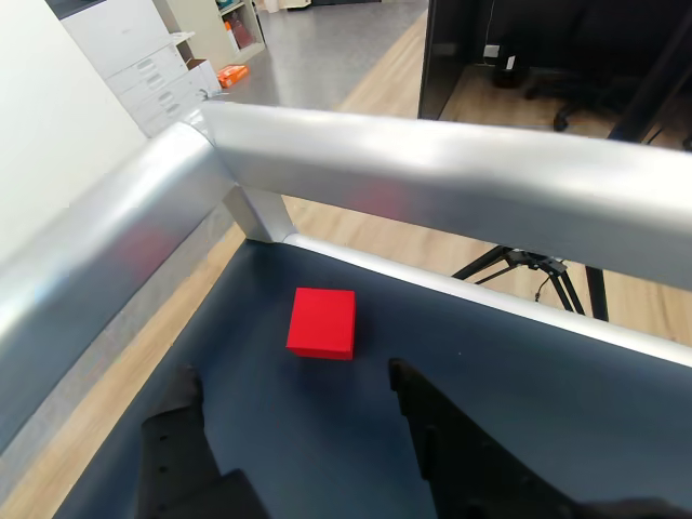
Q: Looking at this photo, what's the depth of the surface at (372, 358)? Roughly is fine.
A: 19 cm
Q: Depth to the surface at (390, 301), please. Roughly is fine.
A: 21 cm
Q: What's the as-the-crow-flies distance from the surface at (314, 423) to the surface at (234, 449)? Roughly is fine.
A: 5 cm
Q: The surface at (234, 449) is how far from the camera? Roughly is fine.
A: 17 cm
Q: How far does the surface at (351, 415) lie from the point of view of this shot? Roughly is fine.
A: 17 cm
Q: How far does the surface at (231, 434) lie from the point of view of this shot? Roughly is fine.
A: 18 cm
